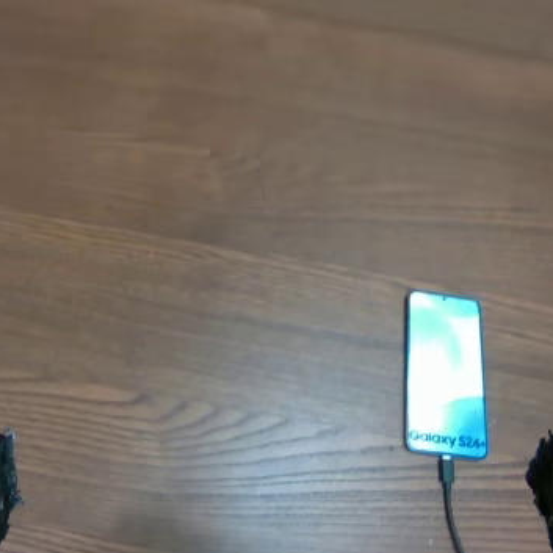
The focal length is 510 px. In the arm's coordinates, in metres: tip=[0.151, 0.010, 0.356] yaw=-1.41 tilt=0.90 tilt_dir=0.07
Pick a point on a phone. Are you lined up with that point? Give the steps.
Phone: at (445, 386)
Spot straight below the gripper: (208, 507)
Error right in the image ≈ 0.217 m
Error up in the image ≈ 0.108 m
Image right, in the arm's axes = (cos(yaw), sin(yaw)) = (cos(-1.41), sin(-1.41)) = (0.160, -0.987)
Image up, in the arm's axes = (-sin(yaw), cos(yaw)) = (0.987, 0.160)
Move = error right × image right + error up × image up = 0.217 × (0.160, -0.987) + 0.108 × (0.987, 0.160) = (0.141, -0.197) m
New position = tip + move = (0.151, 0.010) + (0.141, -0.197) = (0.292, -0.187) m
Distance to move = √(0.141² + (-0.197)²) = 0.242 m
Lined up (within 0.02 m)? 0.242 ≥ 0.02, so no
